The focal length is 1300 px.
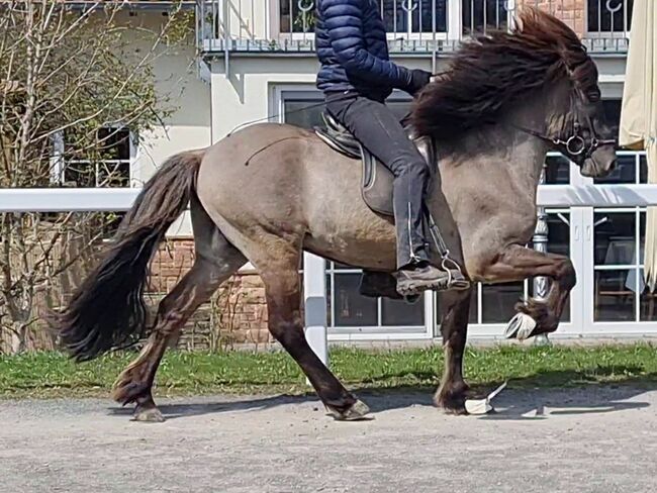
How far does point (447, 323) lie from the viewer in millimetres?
8008

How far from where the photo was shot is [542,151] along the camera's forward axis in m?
7.75

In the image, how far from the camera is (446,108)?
7.59 meters

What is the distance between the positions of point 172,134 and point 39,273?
2.46 meters

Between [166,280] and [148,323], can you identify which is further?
[166,280]

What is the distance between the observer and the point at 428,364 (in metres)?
9.97

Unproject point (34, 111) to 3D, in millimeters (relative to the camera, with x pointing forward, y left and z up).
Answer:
(12789, 2880, 1324)

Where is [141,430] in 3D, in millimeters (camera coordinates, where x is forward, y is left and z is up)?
(7289, 1048, -1031)

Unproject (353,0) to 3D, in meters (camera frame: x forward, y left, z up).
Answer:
(7.43, -0.14, 1.40)

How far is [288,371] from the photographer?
9.46 m

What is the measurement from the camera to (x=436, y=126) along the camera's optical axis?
25.1 feet

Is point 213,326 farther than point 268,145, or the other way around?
point 213,326

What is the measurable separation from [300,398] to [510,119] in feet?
7.28

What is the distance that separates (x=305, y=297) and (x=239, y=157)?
152 centimetres

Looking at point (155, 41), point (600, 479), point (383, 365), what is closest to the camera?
point (600, 479)

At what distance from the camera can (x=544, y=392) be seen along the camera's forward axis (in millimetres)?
8539

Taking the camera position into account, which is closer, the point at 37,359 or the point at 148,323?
the point at 148,323

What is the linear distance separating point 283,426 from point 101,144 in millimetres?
6743

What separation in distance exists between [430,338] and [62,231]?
3.91 meters

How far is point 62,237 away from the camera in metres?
13.2

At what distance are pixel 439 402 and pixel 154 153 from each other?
7.56 metres

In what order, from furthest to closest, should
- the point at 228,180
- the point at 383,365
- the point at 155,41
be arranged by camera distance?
the point at 155,41, the point at 383,365, the point at 228,180

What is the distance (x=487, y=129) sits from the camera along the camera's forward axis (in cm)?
770
